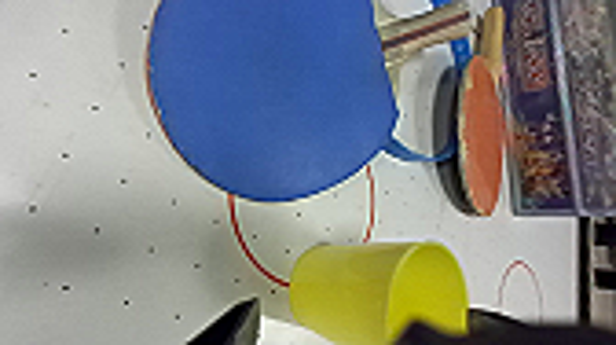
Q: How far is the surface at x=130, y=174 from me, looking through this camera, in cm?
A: Estimated at 16.6 cm.
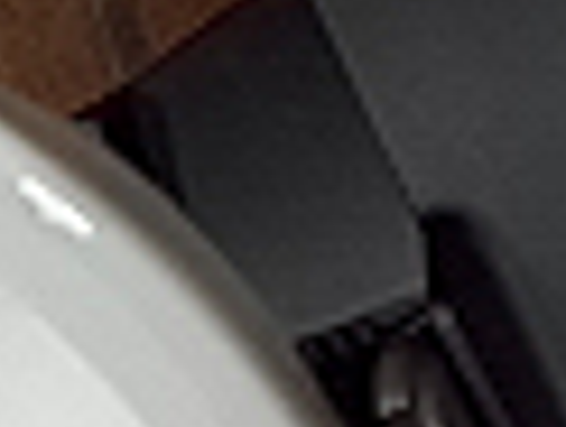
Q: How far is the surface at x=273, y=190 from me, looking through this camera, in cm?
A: Estimated at 58.1 cm.
